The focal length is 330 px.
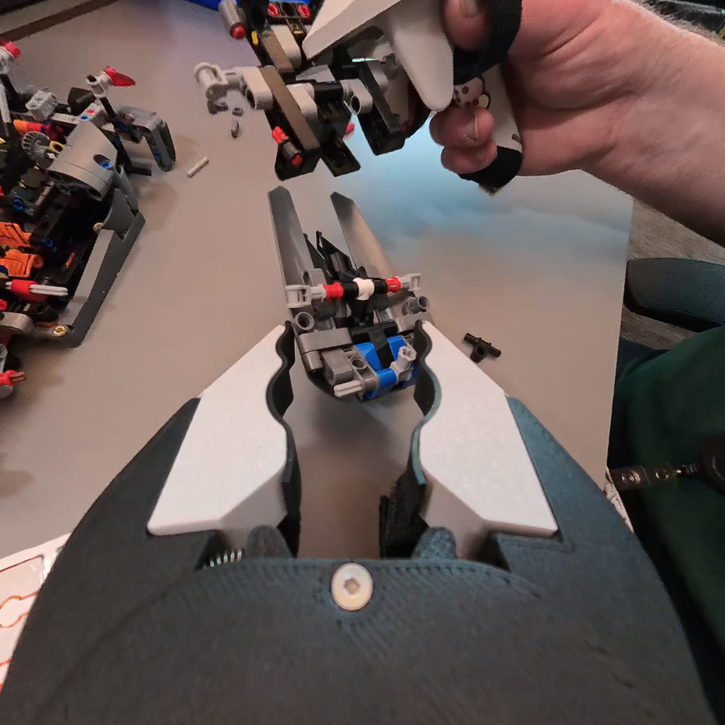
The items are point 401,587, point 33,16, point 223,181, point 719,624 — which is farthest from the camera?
point 33,16

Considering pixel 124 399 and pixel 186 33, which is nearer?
pixel 124 399

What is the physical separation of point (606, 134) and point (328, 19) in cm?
18.2

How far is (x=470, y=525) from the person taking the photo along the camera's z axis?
64 mm

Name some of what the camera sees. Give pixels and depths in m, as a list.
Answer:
- table [216, 263]: 0.213 m
- big half-built car [38, 229]: 0.174 m

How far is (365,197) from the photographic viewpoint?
260 millimetres

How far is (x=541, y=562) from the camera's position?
0.06 m

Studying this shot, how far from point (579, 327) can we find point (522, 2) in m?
0.18

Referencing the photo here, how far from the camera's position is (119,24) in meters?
0.33

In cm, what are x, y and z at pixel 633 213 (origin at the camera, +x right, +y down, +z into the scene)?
(121.6, -67.6, 151.0)

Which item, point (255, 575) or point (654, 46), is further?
point (654, 46)

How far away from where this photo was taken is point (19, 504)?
141 mm

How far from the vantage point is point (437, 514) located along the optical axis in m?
0.07

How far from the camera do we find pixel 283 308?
204 millimetres

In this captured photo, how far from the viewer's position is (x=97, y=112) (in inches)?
8.59

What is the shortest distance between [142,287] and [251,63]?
0.959 ft

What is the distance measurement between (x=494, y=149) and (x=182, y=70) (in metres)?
0.31

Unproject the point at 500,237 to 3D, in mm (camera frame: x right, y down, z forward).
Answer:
(107, -98, 259)
